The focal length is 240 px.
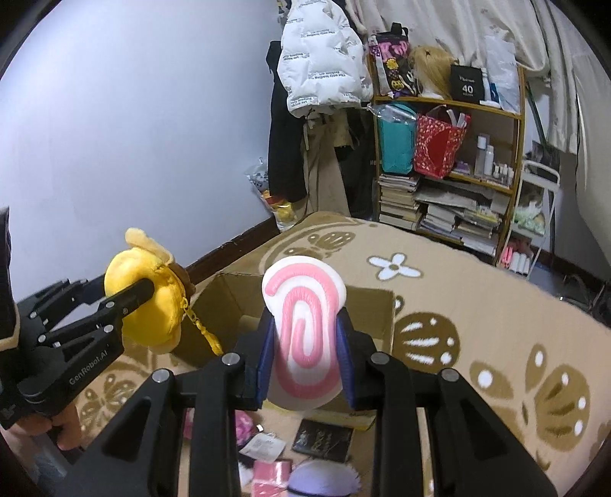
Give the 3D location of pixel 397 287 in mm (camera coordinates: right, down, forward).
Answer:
(164, 61, 392)

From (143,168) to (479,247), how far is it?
1601mm

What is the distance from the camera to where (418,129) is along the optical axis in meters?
0.783

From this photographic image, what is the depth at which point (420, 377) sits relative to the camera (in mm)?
64

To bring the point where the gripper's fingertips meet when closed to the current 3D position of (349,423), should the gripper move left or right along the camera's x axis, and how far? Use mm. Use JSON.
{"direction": "right", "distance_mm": 43}

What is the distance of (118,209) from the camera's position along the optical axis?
2.685 ft

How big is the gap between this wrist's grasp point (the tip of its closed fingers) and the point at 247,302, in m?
0.246

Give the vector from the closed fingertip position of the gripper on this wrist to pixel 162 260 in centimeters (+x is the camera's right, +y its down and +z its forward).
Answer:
(-12.0, -3.1, 4.1)

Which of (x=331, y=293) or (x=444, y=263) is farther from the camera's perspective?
(x=444, y=263)

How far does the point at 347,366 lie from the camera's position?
0.248ft

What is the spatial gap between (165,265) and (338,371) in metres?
0.155

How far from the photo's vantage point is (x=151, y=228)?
97.1 centimetres

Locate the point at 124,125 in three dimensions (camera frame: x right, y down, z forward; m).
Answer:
(-0.798, -0.564, 0.696)

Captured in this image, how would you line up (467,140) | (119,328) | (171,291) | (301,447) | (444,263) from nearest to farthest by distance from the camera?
(119,328) → (171,291) → (301,447) → (444,263) → (467,140)

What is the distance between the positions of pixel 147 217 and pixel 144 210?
39 millimetres

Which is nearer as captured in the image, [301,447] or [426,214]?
[301,447]

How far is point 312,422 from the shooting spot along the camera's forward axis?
223mm

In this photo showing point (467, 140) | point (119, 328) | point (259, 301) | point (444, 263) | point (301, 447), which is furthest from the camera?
point (467, 140)

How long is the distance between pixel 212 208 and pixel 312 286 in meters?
1.185

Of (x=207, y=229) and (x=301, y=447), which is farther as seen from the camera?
(x=207, y=229)

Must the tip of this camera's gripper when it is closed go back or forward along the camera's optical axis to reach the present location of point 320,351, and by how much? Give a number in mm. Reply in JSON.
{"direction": "back", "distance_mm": 29}

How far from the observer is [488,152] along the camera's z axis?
0.724m

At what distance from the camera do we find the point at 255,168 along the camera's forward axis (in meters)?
1.185

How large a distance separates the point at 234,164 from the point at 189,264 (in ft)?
1.949

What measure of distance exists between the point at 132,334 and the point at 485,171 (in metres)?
1.218

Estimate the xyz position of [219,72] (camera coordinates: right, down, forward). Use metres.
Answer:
(-0.434, -0.915, 0.875)

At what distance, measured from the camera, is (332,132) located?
102.0cm
